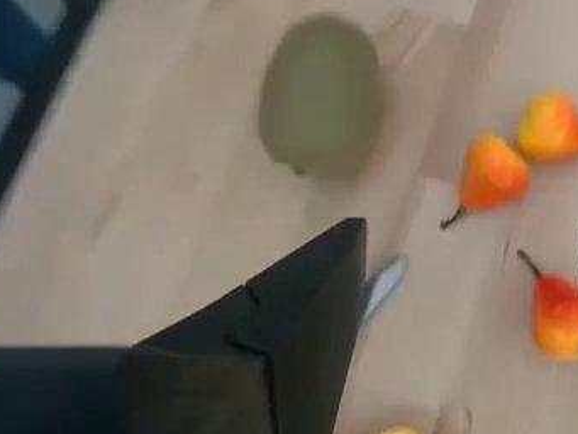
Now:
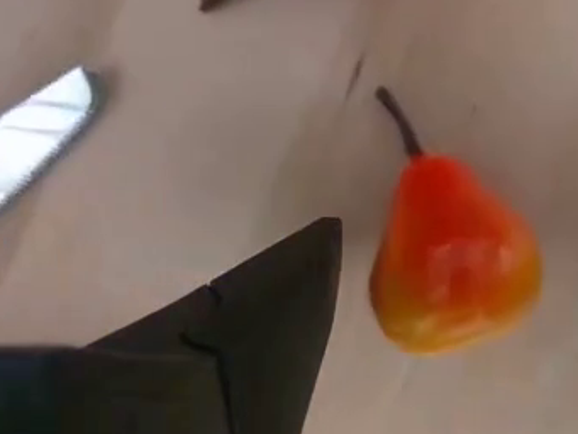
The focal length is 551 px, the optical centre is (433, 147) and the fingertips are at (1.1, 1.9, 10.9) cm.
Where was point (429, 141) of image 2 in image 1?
[542, 270]
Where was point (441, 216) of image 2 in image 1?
[555, 296]
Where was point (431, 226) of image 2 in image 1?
[551, 300]
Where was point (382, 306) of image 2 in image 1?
[536, 335]
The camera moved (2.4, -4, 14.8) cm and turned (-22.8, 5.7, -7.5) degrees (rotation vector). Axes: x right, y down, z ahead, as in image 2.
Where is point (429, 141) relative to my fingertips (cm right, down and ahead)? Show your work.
Same point in image 1: (542, 270)
Lens distortion: small
Corrected for the turn = (542, 270) rotated by (22.8, -5.7, 7.5) degrees = (482, 57)
Parallax in y = 57 − 141 = -84 px
Pixels from centre = 57 − 147 = -90 px
Depth = (focal length × move down − pixels from centre × move ahead) / parallax = (551 × (-4) − (-90) × 14.8) / (-84) = (-2204 − (-1332)) / (-84) = -872 / (-84) = 10.4 cm
Right of the camera = (x − centre x) × depth / focal length = (429 − 433) × 10.4 / 551 = -0.1 cm
Down from the camera = (y − centre y) × depth / focal length = (141 − 147) × 10.4 / 551 = -0.1 cm
Offset = (right, down, depth) − fingertips = (-0.1, -0.1, 10.4) − (1.1, 1.9, 10.9) = (-1.2, -2.0, -0.5) cm
Between the fingers? no
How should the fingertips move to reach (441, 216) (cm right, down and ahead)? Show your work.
Same point in image 1: (555, 296)
Lens distortion: small
Corrected for the turn = (555, 296) rotated by (22.8, -5.7, 7.5) degrees = (490, 83)
Parallax in y = 83 − 216 = -133 px
Pixels from centre = 83 − 147 = -64 px
Depth = (focal length × move down − pixels from centre × move ahead) / parallax = (551 × (-4) − (-64) × 14.8) / (-133) = (-2204 − (-947.2)) / (-133) = -1256.8 / (-133) = 9.4 cm
Right of the camera = (x − centre x) × depth / focal length = (441 − 433) × 9.4 / 551 = 0.1 cm
Down from the camera = (y − centre y) × depth / focal length = (216 − 147) × 9.4 / 551 = 1.2 cm
Offset = (right, down, depth) − fingertips = (0.1, 1.2, 9.4) − (1.1, 1.9, 10.9) = (-1.0, -0.7, -1.5) cm
Between the fingers? maybe
